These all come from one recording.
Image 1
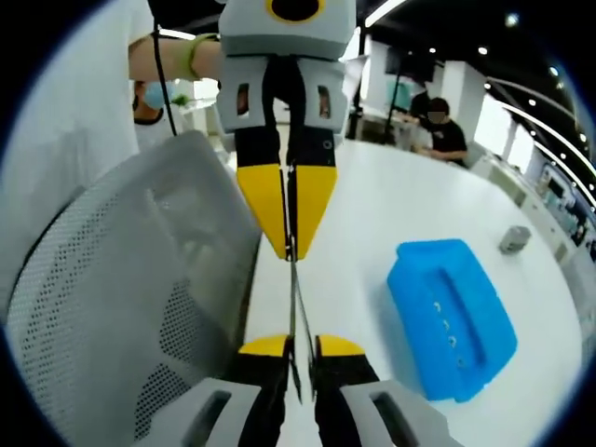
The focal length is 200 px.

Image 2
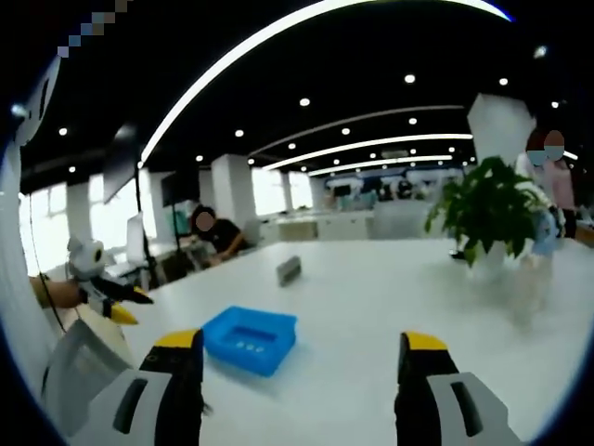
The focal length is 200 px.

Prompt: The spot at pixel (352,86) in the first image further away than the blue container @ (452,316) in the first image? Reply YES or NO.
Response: YES.

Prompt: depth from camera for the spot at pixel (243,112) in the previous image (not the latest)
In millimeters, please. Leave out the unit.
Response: 89

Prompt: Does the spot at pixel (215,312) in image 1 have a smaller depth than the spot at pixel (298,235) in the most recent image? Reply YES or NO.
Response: YES.

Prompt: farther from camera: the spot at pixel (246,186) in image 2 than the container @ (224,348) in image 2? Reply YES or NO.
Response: YES.

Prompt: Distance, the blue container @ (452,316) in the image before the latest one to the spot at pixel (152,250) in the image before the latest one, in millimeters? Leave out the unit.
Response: 329

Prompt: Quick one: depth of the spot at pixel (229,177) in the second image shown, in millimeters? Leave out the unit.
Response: 3757

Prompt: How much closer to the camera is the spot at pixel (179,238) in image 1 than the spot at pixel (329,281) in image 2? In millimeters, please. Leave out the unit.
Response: 459

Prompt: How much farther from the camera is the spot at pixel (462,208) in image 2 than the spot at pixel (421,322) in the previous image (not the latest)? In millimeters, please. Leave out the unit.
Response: 225

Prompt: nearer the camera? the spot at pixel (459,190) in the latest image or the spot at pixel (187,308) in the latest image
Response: spot at pixel (459,190) in the latest image

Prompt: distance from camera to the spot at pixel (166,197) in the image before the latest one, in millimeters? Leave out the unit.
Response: 154

